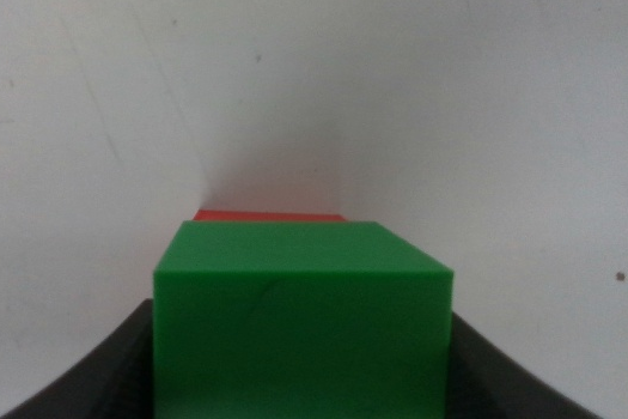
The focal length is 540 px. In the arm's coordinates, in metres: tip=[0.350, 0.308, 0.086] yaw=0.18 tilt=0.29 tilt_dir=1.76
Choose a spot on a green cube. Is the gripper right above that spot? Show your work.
Green cube: pixel (300, 317)
Spot straight below the gripper: (287, 346)
Gap right in the picture ≈ 0.001 m
Gap up in the picture ≈ 0.012 m
Picture right, in the arm's axes = (cos(yaw), sin(yaw)) = (cos(0.18), sin(0.18)) = (0.984, 0.179)
Picture up, in the arm's axes = (-sin(yaw), cos(yaw)) = (-0.179, 0.984)
Move = gap right × picture right + gap up × picture up = 0.001 × (0.984, 0.179) + 0.012 × (-0.179, 0.984) = (-0.001, 0.012) m
Target = tip + move = (0.350, 0.308) + (-0.001, 0.012) = (0.349, 0.320) m
Distance to move = √((-0.001)² + 0.012²) = 0.012 m
Lined up (within 0.02 m)? 0.012 < 0.02, so yes
